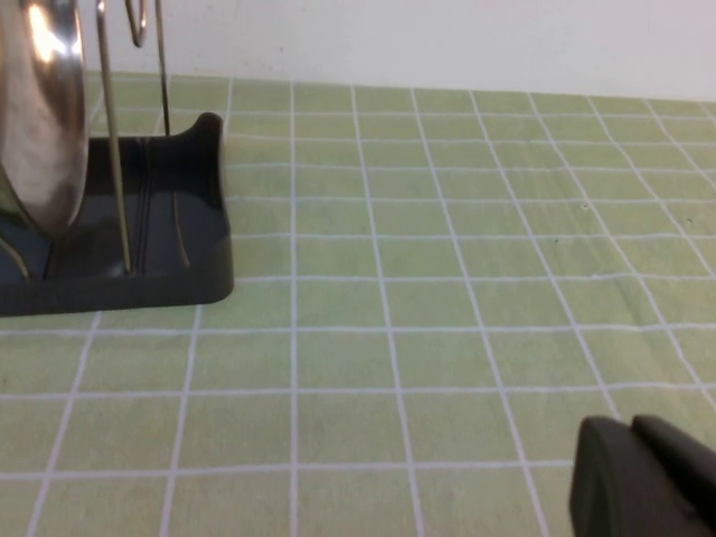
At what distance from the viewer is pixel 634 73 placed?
0.596 metres

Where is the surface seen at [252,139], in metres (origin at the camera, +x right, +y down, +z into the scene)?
(-0.076, -0.106, 0.498)

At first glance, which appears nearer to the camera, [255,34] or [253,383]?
[253,383]

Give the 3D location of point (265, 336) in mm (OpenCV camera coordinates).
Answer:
(-47, 27, 351)

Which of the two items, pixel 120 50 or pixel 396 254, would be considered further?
pixel 120 50

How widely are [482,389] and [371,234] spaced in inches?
5.18

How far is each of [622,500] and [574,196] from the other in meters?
0.422

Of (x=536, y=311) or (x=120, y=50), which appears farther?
(x=120, y=50)

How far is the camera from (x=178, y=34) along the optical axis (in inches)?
21.30

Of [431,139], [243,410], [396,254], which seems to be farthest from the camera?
[431,139]

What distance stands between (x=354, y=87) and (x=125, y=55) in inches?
7.42

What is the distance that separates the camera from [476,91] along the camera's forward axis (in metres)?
0.595

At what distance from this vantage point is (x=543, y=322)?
14.92 inches

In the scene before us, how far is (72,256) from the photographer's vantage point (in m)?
0.384

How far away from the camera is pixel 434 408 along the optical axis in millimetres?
327

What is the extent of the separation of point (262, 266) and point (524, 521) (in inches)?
7.72

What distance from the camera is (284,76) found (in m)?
0.571

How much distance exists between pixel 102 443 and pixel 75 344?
0.206 feet

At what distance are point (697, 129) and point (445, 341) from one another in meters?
0.364

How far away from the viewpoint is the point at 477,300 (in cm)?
38.8

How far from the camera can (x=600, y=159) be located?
0.524 metres

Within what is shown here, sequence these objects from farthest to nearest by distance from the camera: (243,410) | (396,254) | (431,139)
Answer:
(431,139), (396,254), (243,410)

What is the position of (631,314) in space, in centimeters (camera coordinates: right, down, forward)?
(15.8, 1.8, 39.1)
